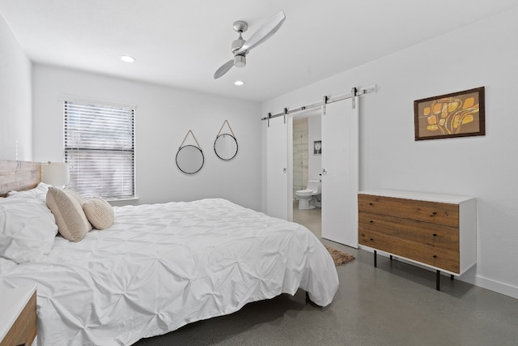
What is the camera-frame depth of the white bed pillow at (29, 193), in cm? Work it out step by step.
Opposite edges: (5, 198), (51, 185)
Real span parallel to the image plane ≈ 37.1 cm
Span in pixels = √((51 - 5)² + (198 - 185)²) = 48 px
Focal length ≈ 250 px
Depth = focal length × real span / span in pixels = 250 × 37.1 / 48 = 193.2 cm
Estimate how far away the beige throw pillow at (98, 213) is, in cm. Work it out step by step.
Opposite edges: (83, 212), (114, 212)
Real span parallel to the image plane ≈ 25.3 cm
Span in pixels = 114 - 83 = 31 px
Depth = focal length × real span / span in pixels = 250 × 25.3 / 31 = 204.0 cm
